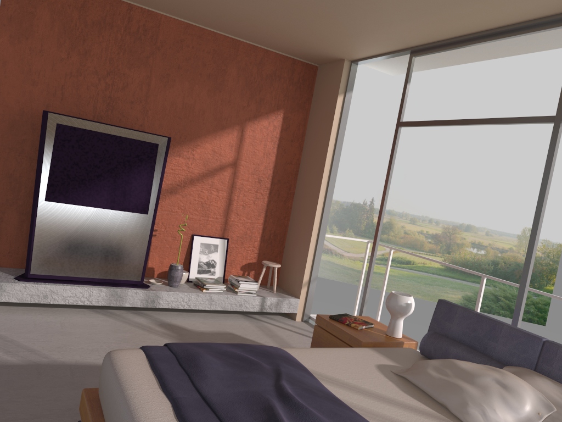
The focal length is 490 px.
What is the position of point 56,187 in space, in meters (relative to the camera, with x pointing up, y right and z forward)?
(0.22, -2.11, 4.56)

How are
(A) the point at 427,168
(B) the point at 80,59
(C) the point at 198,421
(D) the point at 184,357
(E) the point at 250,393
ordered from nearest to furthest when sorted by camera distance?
(C) the point at 198,421, (E) the point at 250,393, (D) the point at 184,357, (B) the point at 80,59, (A) the point at 427,168

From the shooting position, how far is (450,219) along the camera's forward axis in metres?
21.7

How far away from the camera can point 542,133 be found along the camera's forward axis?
68.6 feet

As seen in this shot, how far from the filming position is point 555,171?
20.8 m

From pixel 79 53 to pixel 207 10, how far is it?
136 cm

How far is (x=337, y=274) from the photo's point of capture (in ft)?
74.3

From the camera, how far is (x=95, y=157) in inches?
185

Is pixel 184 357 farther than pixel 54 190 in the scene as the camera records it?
No

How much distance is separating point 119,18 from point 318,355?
398 centimetres

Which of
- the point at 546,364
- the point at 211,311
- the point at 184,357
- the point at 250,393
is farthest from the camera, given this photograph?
the point at 211,311

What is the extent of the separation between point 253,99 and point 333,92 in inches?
37.7

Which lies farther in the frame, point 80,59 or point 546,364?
point 80,59

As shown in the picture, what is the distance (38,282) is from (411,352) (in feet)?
11.1

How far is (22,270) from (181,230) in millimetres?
1608

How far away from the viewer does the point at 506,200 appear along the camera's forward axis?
21223mm

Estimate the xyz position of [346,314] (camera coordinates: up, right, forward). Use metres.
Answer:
(-0.88, 0.56, 4.18)

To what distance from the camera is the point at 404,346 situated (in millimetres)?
3744

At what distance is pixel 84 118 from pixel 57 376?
2.70m

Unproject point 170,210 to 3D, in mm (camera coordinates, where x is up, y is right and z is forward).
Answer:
(3, -1255, 5551)

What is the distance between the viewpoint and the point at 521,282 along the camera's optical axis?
3.52m

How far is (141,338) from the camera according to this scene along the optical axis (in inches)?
172

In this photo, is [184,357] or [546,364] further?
[546,364]
